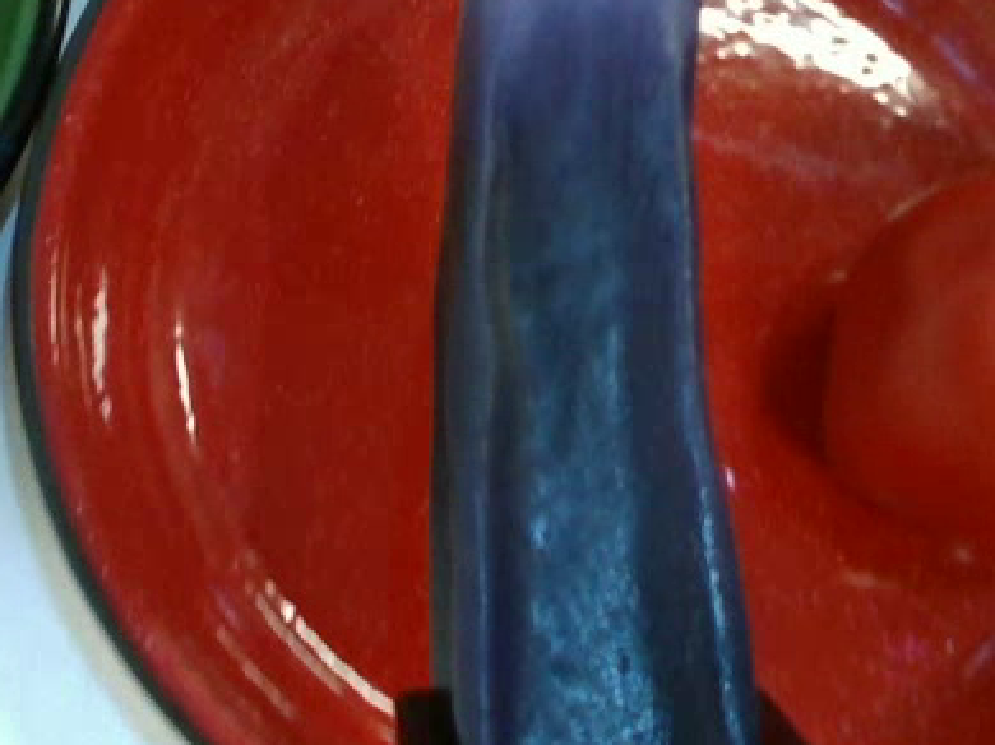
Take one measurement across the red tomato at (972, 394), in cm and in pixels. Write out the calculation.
Actual size ≈ 6.3 cm
Endpoints: (972, 177), (972, 539)
Size in the image = 539 − 177 = 362 px
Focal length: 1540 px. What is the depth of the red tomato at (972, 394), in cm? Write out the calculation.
Distance = focal length × actual size ÷ size in the image = 1540 × 6.3 ÷ 362 = 26.8 cm
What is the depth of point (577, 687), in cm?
15.4
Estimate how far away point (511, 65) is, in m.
0.170
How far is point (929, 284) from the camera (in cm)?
26.6
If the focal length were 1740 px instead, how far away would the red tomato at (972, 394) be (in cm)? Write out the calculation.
Distance = focal length × actual size ÷ size in the image = 1740 × 6.3 ÷ 362 = 30.3 cm
